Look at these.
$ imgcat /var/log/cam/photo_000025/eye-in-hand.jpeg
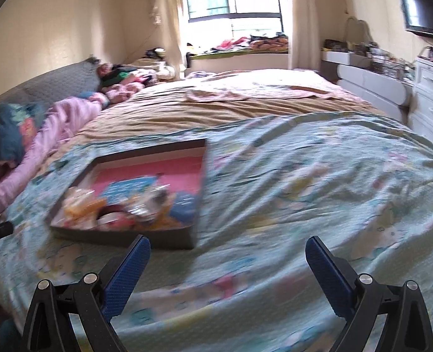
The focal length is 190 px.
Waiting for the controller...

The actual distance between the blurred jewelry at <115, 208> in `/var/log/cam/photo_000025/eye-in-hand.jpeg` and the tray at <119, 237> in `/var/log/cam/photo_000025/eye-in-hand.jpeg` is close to 0.038 m.
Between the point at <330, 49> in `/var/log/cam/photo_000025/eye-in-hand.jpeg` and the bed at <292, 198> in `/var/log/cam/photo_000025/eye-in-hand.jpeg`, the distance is 2.822 m.
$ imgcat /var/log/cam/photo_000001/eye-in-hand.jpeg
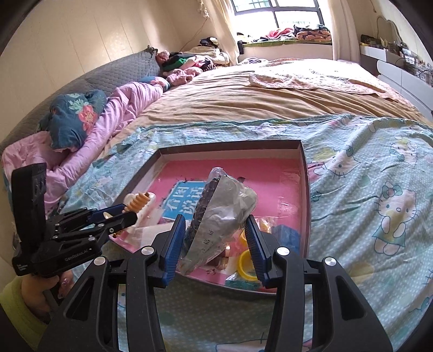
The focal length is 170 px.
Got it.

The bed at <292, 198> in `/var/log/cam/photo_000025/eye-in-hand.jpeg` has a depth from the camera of 0.251 m.
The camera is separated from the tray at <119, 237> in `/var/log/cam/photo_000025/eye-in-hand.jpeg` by 0.216 m.
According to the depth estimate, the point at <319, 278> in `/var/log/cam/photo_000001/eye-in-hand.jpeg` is 0.058 m from the camera.
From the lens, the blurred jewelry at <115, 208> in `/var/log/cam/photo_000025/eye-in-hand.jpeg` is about 0.228 m away.
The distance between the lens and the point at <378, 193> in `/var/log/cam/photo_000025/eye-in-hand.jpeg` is 0.216 m.
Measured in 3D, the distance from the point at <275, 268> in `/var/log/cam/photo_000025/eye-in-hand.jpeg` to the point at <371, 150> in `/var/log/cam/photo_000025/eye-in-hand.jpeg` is 0.332 m.
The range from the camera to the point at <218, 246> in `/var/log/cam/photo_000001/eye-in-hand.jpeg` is 0.104 m.
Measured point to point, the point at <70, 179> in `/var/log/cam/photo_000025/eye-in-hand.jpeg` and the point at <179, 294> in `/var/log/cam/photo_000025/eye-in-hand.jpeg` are 0.481 m apart.
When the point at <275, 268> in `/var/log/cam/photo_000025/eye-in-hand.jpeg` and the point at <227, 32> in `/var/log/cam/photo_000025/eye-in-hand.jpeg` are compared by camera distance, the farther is the point at <227, 32> in `/var/log/cam/photo_000025/eye-in-hand.jpeg`.
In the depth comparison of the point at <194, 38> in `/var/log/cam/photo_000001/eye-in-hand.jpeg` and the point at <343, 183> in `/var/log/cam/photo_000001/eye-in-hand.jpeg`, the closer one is the point at <343, 183> in `/var/log/cam/photo_000001/eye-in-hand.jpeg`.
